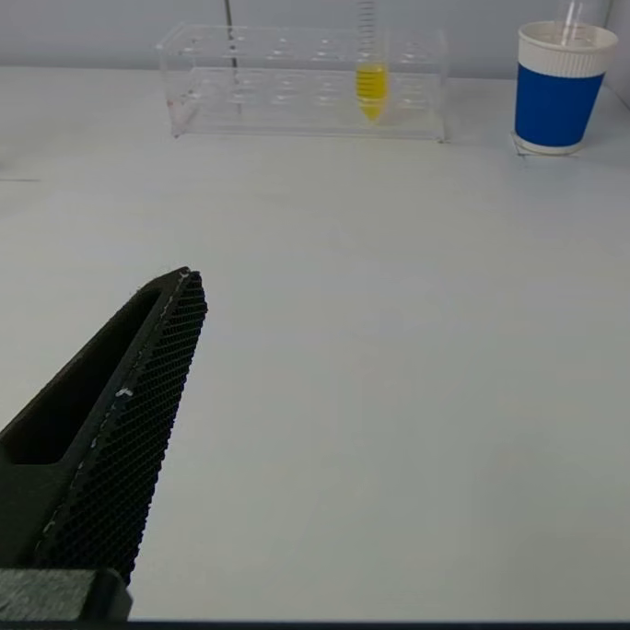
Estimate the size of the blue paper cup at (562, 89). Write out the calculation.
Real size ≈ 8.8 cm
Opposite edges: (556, 154), (567, 45)
Size in the image = √((567 − 556)² + (154 − 45)²) = 110 px
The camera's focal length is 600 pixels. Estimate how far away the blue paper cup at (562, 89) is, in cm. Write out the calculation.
Distance = focal length × real size ÷ size in the image = 600 × 8.8 ÷ 110 = 48.0 cm
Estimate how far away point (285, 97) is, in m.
0.543
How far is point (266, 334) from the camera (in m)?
0.318
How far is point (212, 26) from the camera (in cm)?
63.9
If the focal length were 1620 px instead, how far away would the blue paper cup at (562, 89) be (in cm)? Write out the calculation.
Distance = focal length × real size ÷ size in the image = 1620 × 8.8 ÷ 110 = 129.6 cm
